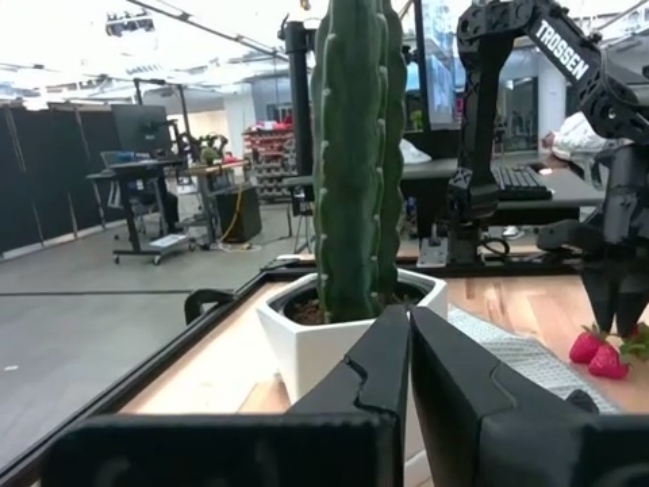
Between the spot at pixel <417, 375> and the spot at pixel <246, 229>, what's the distance?
(a) 2.8 m
(b) 7.9 m
(c) 13.3 m
(d) 4.7 m
(d) 4.7 m

how far is the spot at pixel <84, 219> from the spot at pixel <212, 71> in real life
(a) 8.6 m
(b) 4.5 m
(c) 1.2 m
(d) 2.3 m
(d) 2.3 m

Distance of the spot at pixel <417, 375> from the lens?
(a) 0.1 m
(b) 0.2 m
(a) 0.1 m

Would the spot at pixel <212, 71> be more than 7.4 m from the camera in this shot?
(a) Yes
(b) No
(b) No

Compute the depth of the spot at pixel <43, 161> in camera coordinates.
(a) 5.1 m
(b) 8.9 m
(a) 5.1 m

Would you say the spot at pixel <89, 445> or the spot at pixel <84, 219> is farther from the camera?
(a) the spot at pixel <84, 219>
(b) the spot at pixel <89, 445>
(a) the spot at pixel <84, 219>

